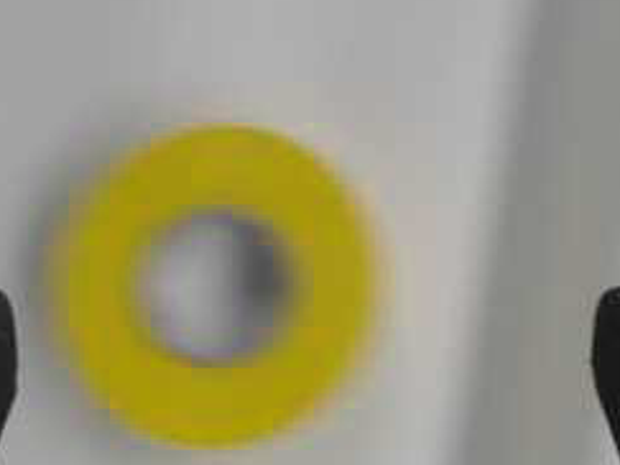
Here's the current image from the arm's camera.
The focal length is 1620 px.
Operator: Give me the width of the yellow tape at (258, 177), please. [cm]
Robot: 7.3 cm
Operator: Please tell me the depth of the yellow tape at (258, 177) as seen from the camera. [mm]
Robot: 367 mm
